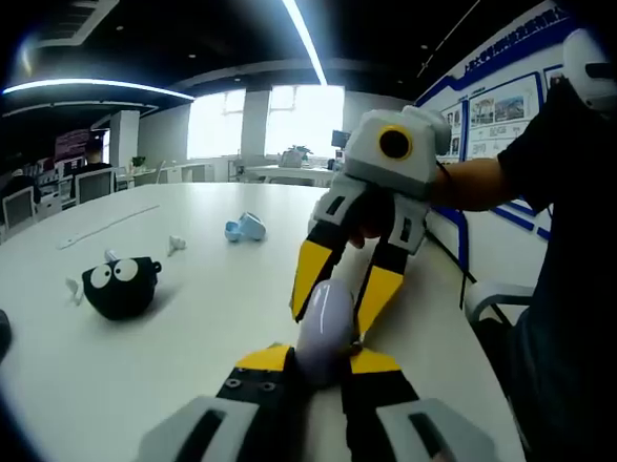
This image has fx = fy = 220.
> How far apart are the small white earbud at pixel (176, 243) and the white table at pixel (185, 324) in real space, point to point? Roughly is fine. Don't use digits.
Fourteen centimetres.
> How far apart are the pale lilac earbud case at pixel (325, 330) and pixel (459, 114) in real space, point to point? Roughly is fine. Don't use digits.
Two hundred ninety-three centimetres.
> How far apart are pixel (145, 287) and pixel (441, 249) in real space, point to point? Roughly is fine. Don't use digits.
Two hundred eighty-five centimetres.
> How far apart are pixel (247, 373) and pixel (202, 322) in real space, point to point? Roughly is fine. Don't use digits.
Eight centimetres.
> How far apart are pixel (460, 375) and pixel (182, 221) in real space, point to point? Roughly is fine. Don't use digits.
Forty-three centimetres.
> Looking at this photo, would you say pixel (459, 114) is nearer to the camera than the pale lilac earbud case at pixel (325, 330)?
No.
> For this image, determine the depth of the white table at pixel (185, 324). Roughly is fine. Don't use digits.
Thirteen centimetres.
